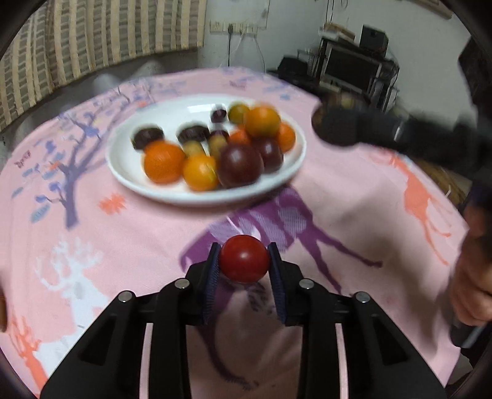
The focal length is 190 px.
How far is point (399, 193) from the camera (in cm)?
22.0
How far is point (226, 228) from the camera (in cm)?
16.5
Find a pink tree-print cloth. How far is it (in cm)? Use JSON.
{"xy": [361, 219], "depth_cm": 18.5}
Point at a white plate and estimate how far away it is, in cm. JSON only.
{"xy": [169, 115], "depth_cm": 27.7}
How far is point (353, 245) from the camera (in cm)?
16.3
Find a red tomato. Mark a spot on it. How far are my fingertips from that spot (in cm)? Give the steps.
Where the fingertips would meet: pixel (243, 251), depth ~ 13.1 cm
Red tomato: pixel (243, 258), depth ~ 10.2 cm
Forward = object depth - fingertip depth = 10.2 - 13.1 = -2.9 cm
Right of the fingertips ~ 0.0 cm
Down from the fingertips ~ -0.4 cm
Distance = sqrt(forward**2 + right**2 + down**2) = sqrt((-2.9)**2 + 0.0**2 + (-0.4)**2) = 2.9 cm
